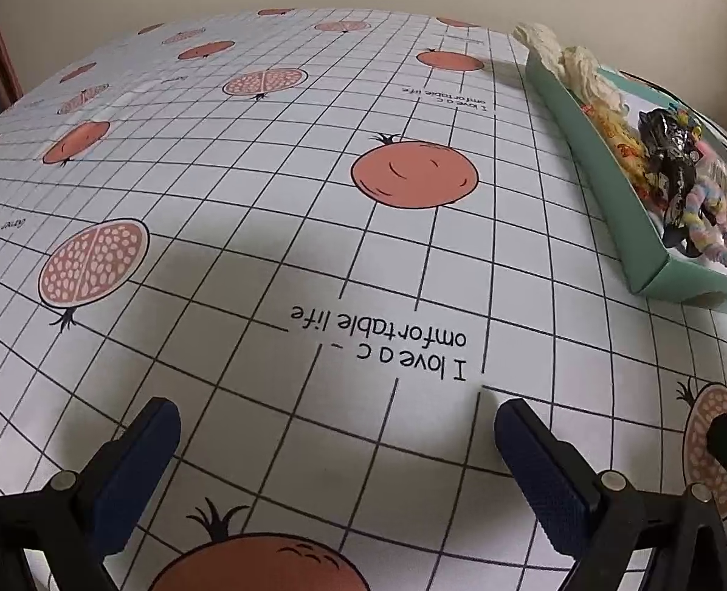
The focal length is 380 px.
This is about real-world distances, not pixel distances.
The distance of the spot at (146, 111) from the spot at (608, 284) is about 35.8 cm.
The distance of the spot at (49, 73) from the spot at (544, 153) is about 143.9 cm.
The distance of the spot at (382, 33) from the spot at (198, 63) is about 22.1 cm.
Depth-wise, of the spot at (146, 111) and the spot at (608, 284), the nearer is the spot at (608, 284).
